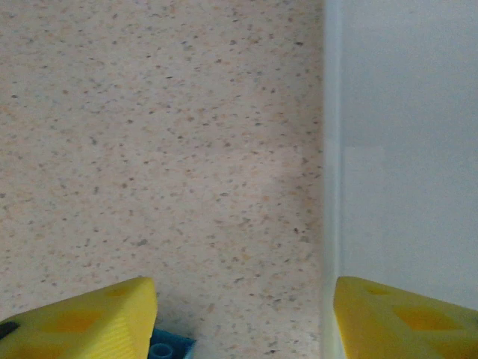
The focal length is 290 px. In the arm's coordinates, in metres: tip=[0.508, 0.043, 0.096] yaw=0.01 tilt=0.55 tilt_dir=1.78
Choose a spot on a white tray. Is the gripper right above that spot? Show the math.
White tray: at (407, 135)
Spot straight below the gripper: (261, 251)
Offset right in the picture ≈ 0.085 m
Offset up in the picture ≈ 0.066 m
Picture right, in the arm's axes = (cos(yaw), sin(yaw)) = (cos(0.01), sin(0.01)) = (1.000, 0.010)
Picture up, in the arm's axes = (-sin(yaw), cos(yaw)) = (-0.010, 1.000)
Move = offset right · picture right + offset up · picture up = 0.085 · (1.000, 0.010) + 0.066 · (-0.010, 1.000) = (0.084, 0.067) m
New position = tip + move = (0.508, 0.043) + (0.084, 0.067) = (0.592, 0.110) m
Distance to move = √(0.084² + 0.067²) = 0.107 m
Lined up (within 0.02 m)? 0.107 ≥ 0.02, so no
